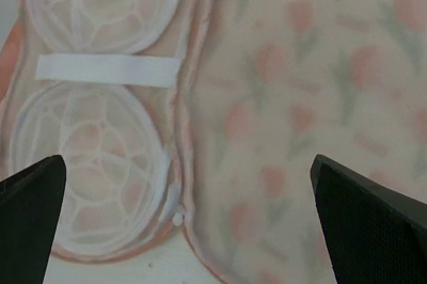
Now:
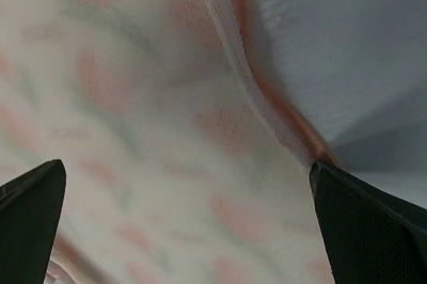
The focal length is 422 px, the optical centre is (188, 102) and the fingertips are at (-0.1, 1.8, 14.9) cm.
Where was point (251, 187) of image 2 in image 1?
[416, 171]
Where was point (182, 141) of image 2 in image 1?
[389, 122]
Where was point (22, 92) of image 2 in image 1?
[300, 45]
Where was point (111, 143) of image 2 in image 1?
[332, 104]
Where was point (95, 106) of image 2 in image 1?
[345, 77]
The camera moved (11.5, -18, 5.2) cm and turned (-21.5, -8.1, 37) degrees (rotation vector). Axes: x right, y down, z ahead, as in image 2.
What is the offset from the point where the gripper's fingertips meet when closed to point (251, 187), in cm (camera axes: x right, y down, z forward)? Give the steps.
Match in image 1: (416, 171)
Lens distortion: small
Corrected for the turn = (416, 171) rotated by (21.5, 8.1, -37) degrees = (459, -182)
Parallax in y = -182 - 187 = -369 px
Pixels from centre = -182 - 102 = -284 px
Depth = (focal length × move down - pixels from centre × move ahead) / parallax = (422 × (-18) - (-284) × 5.2) / (-369) = (-7596 - (-1476.8)) / (-369) = -6119.2 / (-369) = 16.6 cm
Right of the camera = (x - centre x) × depth / focal length = (251 - 188) × 16.6 / 422 = 2.5 cm
Down from the camera = (y - centre y) × depth / focal length = (187 - 102) × 16.6 / 422 = 3.3 cm
Offset = (right, down, depth) - fingertips = (2.5, 3.3, 16.6) - (-0.1, 1.8, 14.9) = (2.6, 1.5, 1.7) cm
If I closed now, would that point be between the fingertips? no
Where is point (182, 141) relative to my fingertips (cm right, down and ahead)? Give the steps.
Match in image 1: (389, 122)
Lens distortion: small
Corrected for the turn = (389, 122) rotated by (21.5, 8.1, -37) degrees = (403, -214)
Parallax in y = -214 - 141 = -355 px
Pixels from centre = -214 - 102 = -316 px
Depth = (focal length × move down - pixels from centre × move ahead) / parallax = (422 × (-18) - (-316) × 5.2) / (-355) = (-7596 - (-1643.2)) / (-355) = -5952.8 / (-355) = 16.8 cm
Right of the camera = (x - centre x) × depth / focal length = (182 - 188) × 16.8 / 422 = -0.2 cm
Down from the camera = (y - centre y) × depth / focal length = (141 - 102) × 16.8 / 422 = 1.6 cm
Offset = (right, down, depth) - fingertips = (-0.2, 1.6, 16.8) - (-0.1, 1.8, 14.9) = (-0.1, -0.2, 1.9) cm
If I closed now, would that point be between the fingertips? maybe
